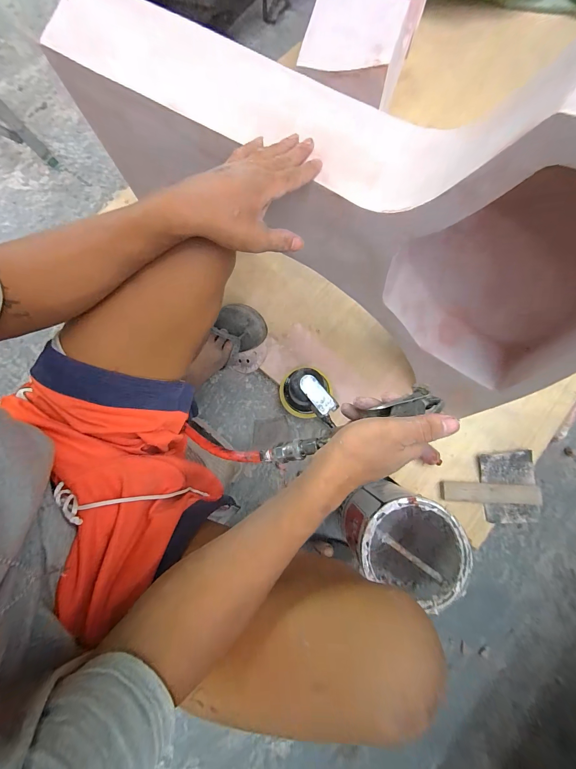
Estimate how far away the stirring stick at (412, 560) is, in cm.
53.0
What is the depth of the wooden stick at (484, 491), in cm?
62.9
